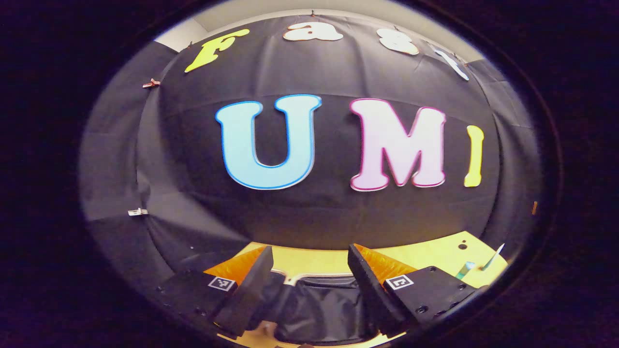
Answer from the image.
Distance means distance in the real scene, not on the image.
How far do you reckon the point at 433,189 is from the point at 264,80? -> About 706 millimeters.
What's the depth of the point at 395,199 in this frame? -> About 428 millimeters.
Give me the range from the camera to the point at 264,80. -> I'd estimate 414 millimeters.
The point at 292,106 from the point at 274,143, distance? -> About 137 millimeters apart.
